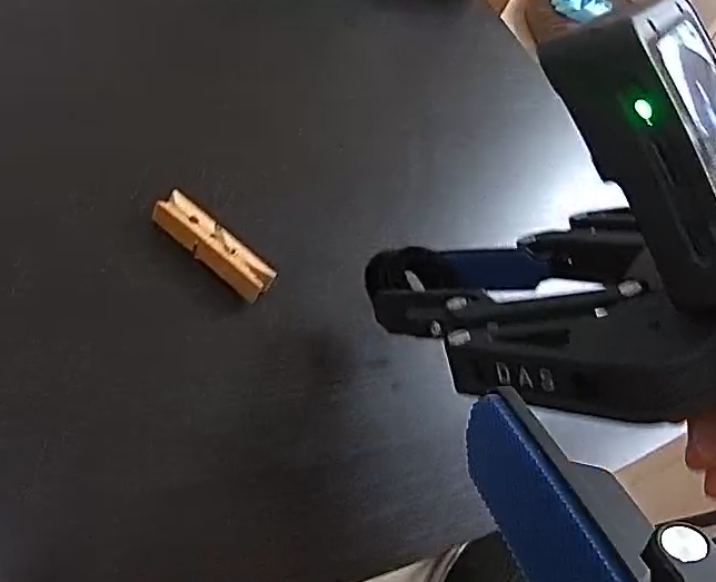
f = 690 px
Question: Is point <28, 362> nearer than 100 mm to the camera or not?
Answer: nope

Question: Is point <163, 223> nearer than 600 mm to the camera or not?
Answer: yep

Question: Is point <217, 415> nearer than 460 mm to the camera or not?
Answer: yep

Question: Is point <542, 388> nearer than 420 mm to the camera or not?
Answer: yep

